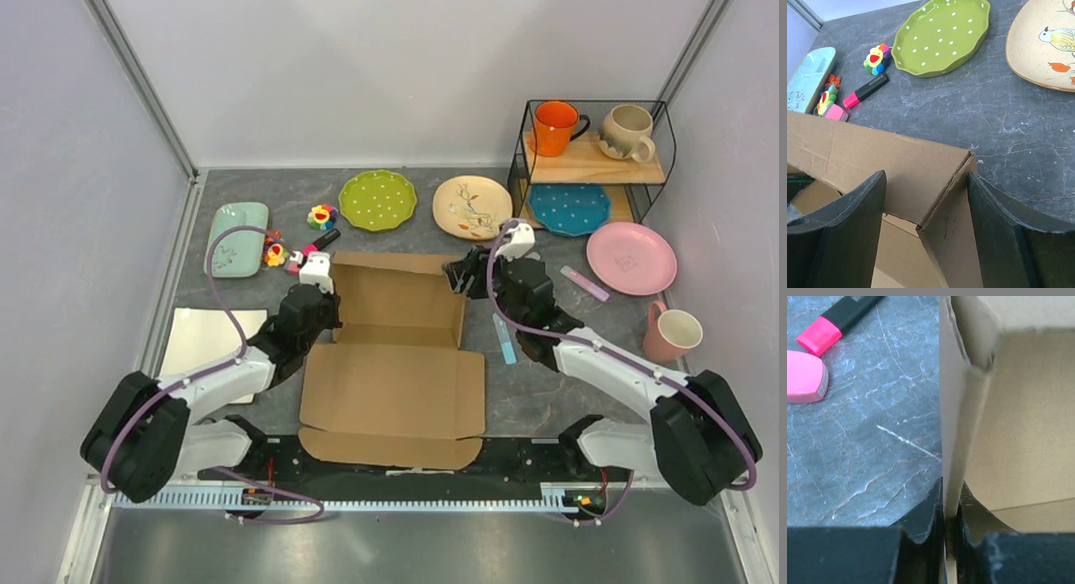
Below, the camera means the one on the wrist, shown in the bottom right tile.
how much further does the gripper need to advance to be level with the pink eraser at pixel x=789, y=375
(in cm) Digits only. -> 10.5
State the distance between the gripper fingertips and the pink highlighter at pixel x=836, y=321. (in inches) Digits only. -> 7.8
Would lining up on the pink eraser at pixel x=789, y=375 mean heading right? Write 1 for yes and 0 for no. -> 0
